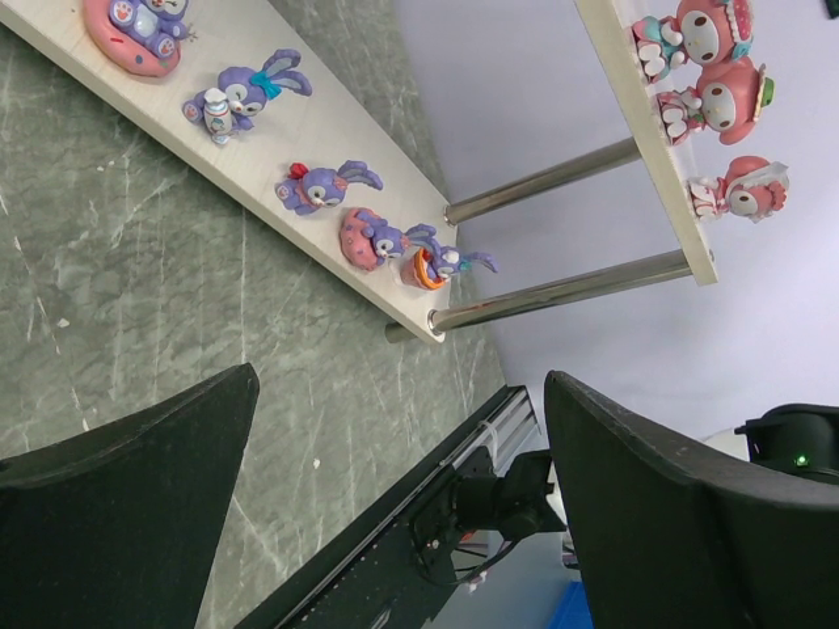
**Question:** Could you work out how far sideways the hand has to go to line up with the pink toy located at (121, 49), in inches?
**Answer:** 7.3 left

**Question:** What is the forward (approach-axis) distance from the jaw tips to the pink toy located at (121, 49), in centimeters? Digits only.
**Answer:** 25.4

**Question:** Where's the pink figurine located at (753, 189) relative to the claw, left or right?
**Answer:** right

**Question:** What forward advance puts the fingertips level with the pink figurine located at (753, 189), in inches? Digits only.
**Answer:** 8.6

